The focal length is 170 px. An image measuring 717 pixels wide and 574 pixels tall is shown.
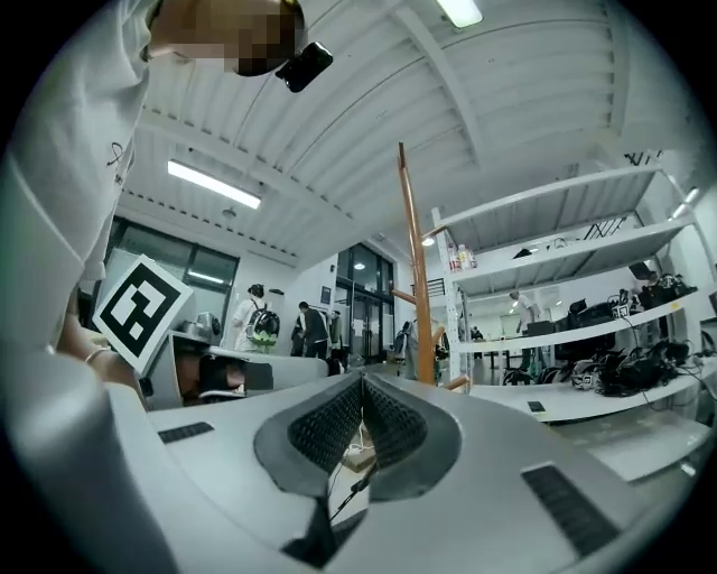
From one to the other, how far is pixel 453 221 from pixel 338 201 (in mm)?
1630

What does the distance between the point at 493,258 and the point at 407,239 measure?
3063 mm

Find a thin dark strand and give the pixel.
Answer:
[356, 488]

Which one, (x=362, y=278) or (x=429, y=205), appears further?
(x=362, y=278)

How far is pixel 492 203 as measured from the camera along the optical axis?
33.68 inches

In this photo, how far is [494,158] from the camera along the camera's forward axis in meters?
1.198

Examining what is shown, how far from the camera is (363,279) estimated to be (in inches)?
218.89

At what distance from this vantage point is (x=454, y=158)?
142.8cm

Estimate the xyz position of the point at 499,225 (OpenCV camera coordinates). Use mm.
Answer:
(1010, -461, 1009)

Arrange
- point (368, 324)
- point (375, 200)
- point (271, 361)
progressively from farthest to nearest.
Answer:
point (368, 324) > point (375, 200) > point (271, 361)

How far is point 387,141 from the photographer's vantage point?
1361 millimetres

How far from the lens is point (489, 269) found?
0.815m

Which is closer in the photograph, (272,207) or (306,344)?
(272,207)

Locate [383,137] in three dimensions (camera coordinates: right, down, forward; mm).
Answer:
(213, -1462, 1318)

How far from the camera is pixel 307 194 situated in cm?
192.5

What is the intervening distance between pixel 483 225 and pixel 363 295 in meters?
4.595

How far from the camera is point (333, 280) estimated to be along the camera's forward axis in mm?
4285

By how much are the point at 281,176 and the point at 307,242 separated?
144.7 cm
